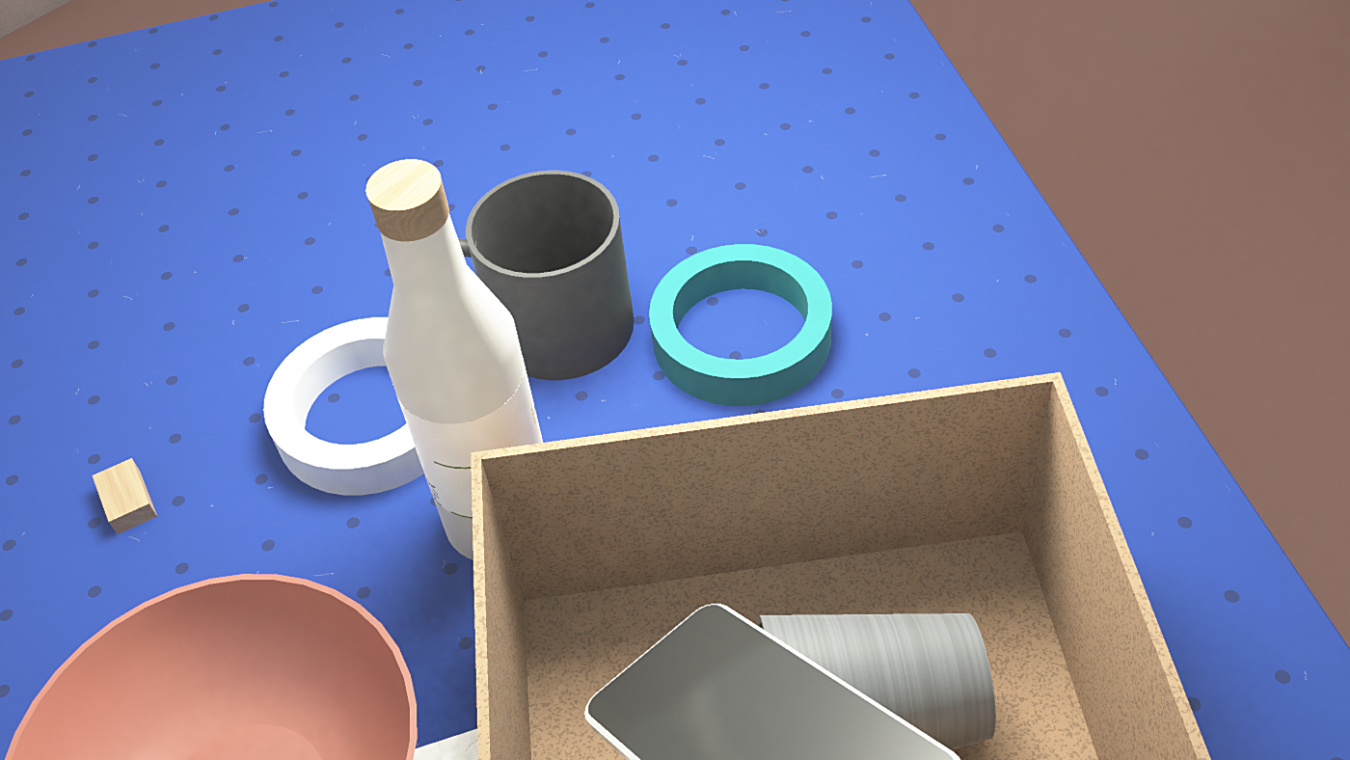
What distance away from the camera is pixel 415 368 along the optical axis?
60.6 centimetres

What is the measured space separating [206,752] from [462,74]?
511 mm

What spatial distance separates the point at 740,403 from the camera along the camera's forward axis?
0.77m

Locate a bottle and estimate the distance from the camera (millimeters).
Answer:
(446, 344), 598 millimeters

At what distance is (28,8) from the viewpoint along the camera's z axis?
2.69 meters

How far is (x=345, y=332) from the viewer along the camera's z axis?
794 millimetres

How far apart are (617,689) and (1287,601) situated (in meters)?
0.33

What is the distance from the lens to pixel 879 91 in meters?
0.93

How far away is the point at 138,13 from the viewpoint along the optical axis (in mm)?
2703

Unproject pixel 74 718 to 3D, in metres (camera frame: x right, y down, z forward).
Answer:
(-0.272, 0.153, 0.633)

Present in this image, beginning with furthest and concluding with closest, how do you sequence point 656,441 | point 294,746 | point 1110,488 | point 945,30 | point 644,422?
point 945,30 → point 644,422 → point 1110,488 → point 294,746 → point 656,441

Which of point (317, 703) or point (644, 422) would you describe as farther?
point (644, 422)

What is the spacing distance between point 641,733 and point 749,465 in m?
0.14

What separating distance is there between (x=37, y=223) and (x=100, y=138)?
3.36 inches

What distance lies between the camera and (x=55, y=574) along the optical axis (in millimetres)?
730

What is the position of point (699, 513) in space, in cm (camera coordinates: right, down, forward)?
(1.2, 6.3, 65.5)

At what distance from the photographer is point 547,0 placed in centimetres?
102.9

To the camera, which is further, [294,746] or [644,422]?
[644,422]
